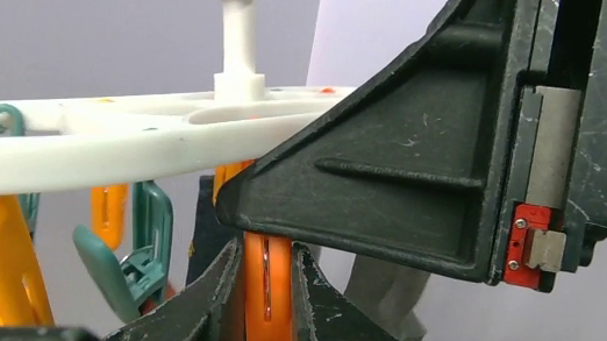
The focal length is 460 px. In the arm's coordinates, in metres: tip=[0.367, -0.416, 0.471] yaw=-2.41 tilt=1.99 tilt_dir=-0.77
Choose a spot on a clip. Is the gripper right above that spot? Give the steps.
Clip: at (266, 313)
Going straight down, the gripper lands at: (272, 253)
Gap right in the picture ~ 0.000 m
Gap up in the picture ~ -0.015 m
Picture right, in the arm's axes = (cos(yaw), sin(yaw)) = (cos(-2.41), sin(-2.41)) = (-0.744, -0.668)
Picture up, in the arm's axes = (-sin(yaw), cos(yaw)) = (0.668, -0.744)
Move = gap right * picture right + gap up * picture up = 0.000 * (-0.744, -0.668) + (-0.015) * (0.668, -0.744) = (-0.010, 0.011) m
Goal = tip + move = (0.367, -0.416) + (-0.010, 0.011) = (0.357, -0.405) m
Distance to move = sqrt((-0.010)**2 + 0.011**2) = 0.015 m
Lined up (within 0.02 m)? 0.015 < 0.02, so yes
